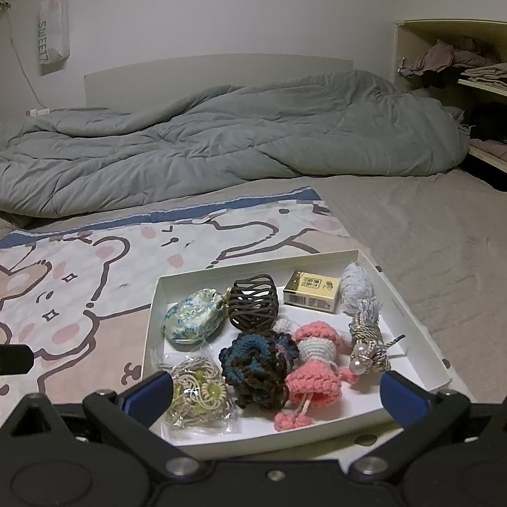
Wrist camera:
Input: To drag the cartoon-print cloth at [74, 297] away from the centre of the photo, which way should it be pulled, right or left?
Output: Left
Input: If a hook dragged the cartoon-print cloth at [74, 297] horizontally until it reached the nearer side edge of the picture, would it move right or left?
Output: Left
